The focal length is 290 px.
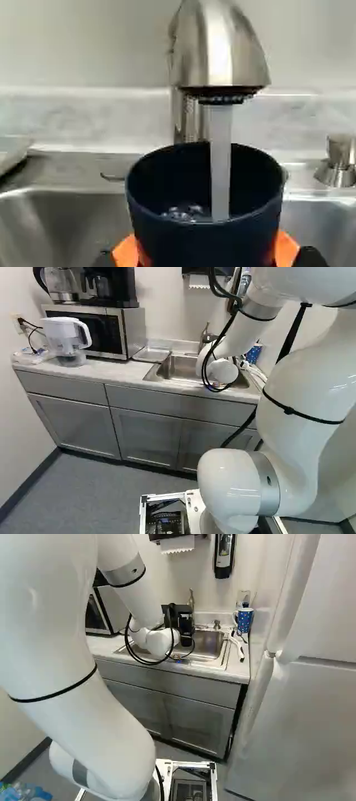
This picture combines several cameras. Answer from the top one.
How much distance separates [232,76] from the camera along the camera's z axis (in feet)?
0.471

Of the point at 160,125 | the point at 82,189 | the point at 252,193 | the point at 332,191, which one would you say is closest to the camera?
the point at 252,193

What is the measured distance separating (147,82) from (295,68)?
0.736 feet

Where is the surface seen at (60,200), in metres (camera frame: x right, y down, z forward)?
(-0.157, 0.090, 0.397)

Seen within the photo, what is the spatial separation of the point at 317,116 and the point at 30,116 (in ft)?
1.479

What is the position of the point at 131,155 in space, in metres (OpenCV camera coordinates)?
(-0.072, 0.037, 0.466)

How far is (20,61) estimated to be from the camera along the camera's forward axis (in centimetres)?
50.5

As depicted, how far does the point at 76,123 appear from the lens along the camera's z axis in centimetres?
49.8

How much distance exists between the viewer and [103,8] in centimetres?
45.5

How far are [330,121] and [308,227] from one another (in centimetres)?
17.1

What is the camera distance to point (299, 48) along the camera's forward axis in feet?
1.406

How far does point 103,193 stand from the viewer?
386 mm

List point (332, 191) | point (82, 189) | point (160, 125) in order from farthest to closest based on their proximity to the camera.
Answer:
point (160, 125), point (82, 189), point (332, 191)

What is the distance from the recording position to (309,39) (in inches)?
16.63

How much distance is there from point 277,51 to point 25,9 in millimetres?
367

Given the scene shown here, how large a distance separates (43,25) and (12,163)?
0.207 metres

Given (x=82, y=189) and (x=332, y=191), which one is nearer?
(x=332, y=191)

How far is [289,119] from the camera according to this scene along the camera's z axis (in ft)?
1.436

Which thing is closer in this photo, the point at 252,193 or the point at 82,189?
the point at 252,193

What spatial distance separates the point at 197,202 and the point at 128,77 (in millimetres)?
357

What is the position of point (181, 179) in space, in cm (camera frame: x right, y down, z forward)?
(0.2, 2.5, 15.7)

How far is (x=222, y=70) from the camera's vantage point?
0.478 ft

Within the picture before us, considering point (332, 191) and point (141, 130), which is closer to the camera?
point (332, 191)
